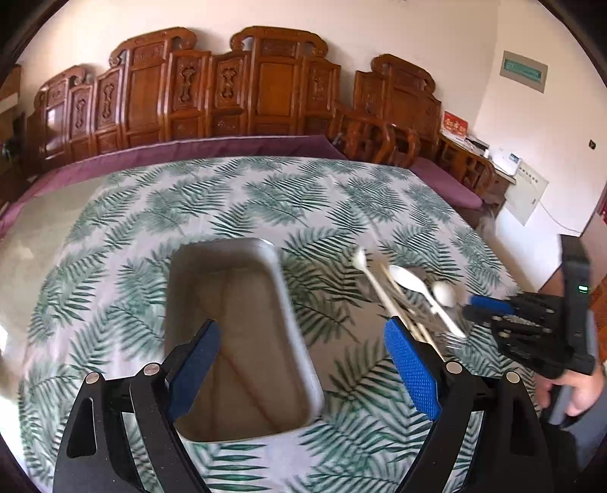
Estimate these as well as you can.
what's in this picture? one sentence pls A gripper's-eye view of a table with a leaf-print cloth, holding a tray and some utensils, with carved wooden seating behind it.
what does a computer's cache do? It keeps frequently used data somewhere quick to reach so it doesn't have to be fetched from slower storage each time.
What depth would a depth sensor at the camera report for the point at [189, 151]? 84.3 cm
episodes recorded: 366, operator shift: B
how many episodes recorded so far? 366 episodes
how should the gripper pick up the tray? Pinch it by the raised rim and keep it level as you lift.
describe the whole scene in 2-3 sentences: A table covered in a white cloth with green fern leaves holds an empty grey tray and a small cluster of spoons and other utensils. Black gripper fingers with blue pads come in from the bottom, and a hand holds another black and blue gripper on the right. Behind the table is carved wooden seating with purple cushions against a pale wall.
Find the depth of the spot at pixel [235, 120]. 100.7 cm
which of the empty grey metal tray at [228, 266] and the spot at pixel [131, 220] does the camera see from farther away the spot at pixel [131, 220]
